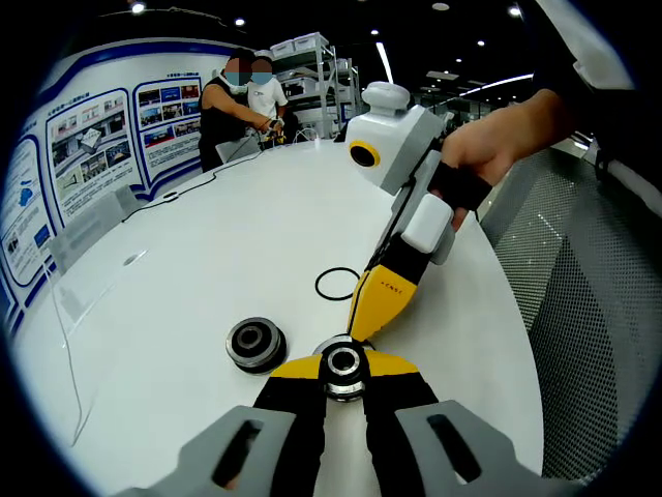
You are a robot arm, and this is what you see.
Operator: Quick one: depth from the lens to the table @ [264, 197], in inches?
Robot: about 17.3 inches
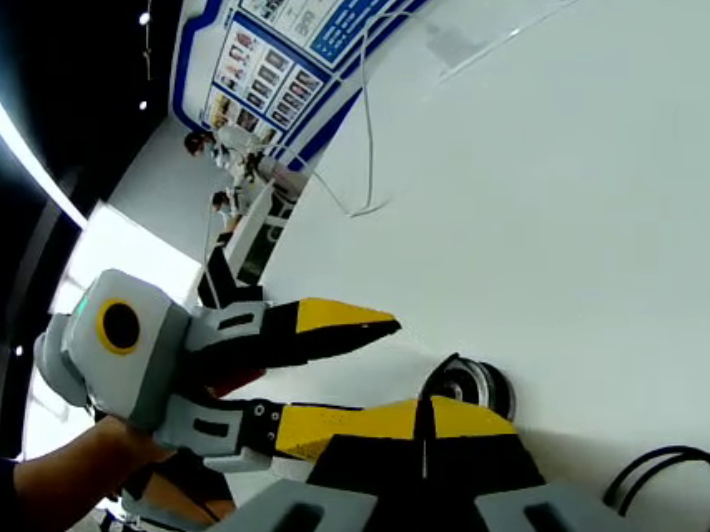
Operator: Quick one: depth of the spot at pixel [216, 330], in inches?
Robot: about 7.0 inches
